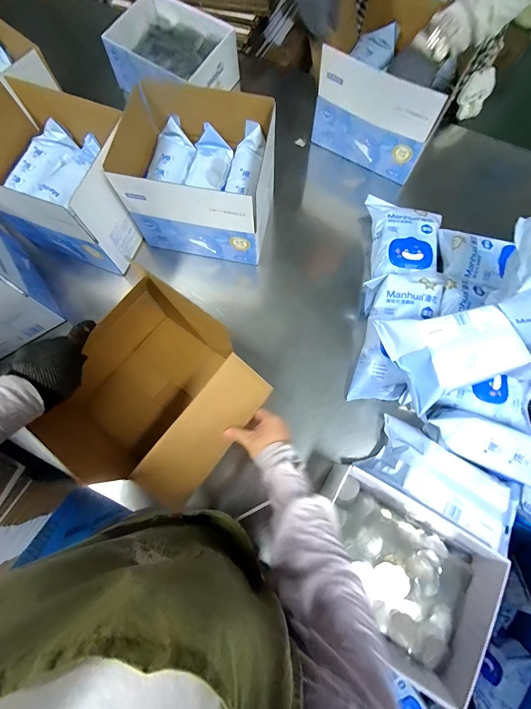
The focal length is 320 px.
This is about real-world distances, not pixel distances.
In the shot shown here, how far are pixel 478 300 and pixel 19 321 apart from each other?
86.6 centimetres

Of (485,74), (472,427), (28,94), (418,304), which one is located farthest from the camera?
(485,74)

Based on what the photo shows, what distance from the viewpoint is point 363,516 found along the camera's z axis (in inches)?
20.26

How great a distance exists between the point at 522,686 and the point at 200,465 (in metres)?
1.47

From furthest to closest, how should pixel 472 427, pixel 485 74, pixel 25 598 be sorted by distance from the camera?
1. pixel 485 74
2. pixel 472 427
3. pixel 25 598

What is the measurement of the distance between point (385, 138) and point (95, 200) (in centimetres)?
61.3

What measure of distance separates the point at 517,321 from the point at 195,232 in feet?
1.94

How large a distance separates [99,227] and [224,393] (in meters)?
0.40

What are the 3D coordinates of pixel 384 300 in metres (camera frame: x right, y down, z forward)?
(0.219, -0.099, 0.592)

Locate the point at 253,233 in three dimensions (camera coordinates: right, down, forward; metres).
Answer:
(-0.022, -0.229, 0.609)

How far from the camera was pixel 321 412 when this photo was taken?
0.64 m

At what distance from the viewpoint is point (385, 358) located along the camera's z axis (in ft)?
1.88

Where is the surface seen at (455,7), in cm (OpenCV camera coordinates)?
(31.8, -58.0, 54.0)

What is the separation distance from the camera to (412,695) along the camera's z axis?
43.26 inches

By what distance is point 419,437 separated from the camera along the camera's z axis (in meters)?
0.56

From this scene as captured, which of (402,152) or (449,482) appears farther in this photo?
(402,152)

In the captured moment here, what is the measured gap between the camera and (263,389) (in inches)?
21.56

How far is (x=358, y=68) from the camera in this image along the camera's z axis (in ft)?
2.00

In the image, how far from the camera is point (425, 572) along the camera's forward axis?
1.665ft

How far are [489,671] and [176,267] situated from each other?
174.3 cm

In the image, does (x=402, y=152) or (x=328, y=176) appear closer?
(x=402, y=152)

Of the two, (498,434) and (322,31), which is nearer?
(498,434)

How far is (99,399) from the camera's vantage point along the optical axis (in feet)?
2.04
